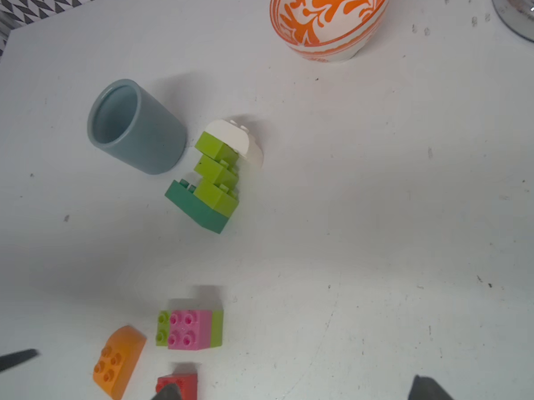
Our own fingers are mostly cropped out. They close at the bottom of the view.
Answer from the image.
- Give me the range from the camera to the orange-patterned bowl @ 330,0. Report lengths in millimetres.
= 311
- Shift needed to aim at the orange-patterned bowl @ 330,0, excluding any forward motion (millimetres)? Use signs: + is right and down.
= 50, -142
